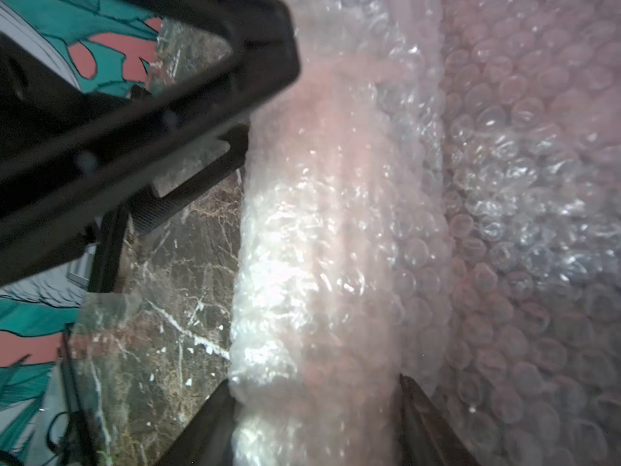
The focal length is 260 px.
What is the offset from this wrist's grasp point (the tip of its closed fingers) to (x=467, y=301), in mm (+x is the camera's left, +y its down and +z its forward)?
(-57, -29, 2)

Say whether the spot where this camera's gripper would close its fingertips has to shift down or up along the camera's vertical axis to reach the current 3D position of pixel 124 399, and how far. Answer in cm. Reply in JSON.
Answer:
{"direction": "down", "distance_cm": 11.5}

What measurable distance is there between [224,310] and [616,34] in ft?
0.756

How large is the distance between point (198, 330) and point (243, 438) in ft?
0.535

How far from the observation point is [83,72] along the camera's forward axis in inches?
17.67

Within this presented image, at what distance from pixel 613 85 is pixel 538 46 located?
28 millimetres

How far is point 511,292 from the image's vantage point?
0.090m

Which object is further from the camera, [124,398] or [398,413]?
[124,398]

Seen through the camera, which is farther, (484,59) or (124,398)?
(124,398)

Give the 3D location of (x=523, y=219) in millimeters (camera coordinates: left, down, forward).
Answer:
(-76, -4, 91)

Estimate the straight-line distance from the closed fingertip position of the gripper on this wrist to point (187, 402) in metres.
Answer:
0.168

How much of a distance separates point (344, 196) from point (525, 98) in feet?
0.271

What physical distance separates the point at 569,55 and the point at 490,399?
0.116 meters

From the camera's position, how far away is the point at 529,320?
0.282 ft

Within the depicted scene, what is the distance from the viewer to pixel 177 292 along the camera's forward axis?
25.0cm

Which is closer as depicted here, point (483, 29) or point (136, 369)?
point (483, 29)

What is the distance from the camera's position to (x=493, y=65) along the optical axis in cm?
10.6

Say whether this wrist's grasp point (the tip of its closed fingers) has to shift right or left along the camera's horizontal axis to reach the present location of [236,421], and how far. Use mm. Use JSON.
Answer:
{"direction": "left", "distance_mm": 24}

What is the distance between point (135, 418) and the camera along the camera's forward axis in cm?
25.8

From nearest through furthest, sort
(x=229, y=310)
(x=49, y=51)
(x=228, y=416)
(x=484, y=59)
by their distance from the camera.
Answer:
(x=228, y=416) < (x=484, y=59) < (x=229, y=310) < (x=49, y=51)

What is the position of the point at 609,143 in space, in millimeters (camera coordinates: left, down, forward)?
(-95, -26, 82)

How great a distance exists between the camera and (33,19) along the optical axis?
1.319 ft

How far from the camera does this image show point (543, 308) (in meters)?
0.085

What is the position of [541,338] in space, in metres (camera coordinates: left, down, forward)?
(-0.076, 0.032, 0.084)

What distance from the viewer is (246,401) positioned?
0.245 feet

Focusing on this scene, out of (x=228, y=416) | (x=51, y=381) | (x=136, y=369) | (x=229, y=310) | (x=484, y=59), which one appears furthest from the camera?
(x=51, y=381)
